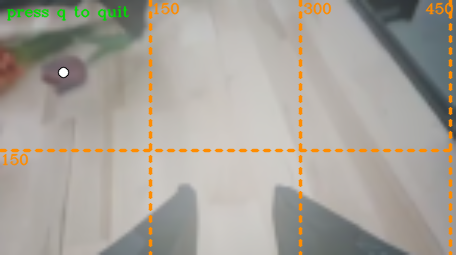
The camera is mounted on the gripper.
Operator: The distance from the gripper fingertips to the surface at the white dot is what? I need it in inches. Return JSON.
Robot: {"answer_in": 14.6}
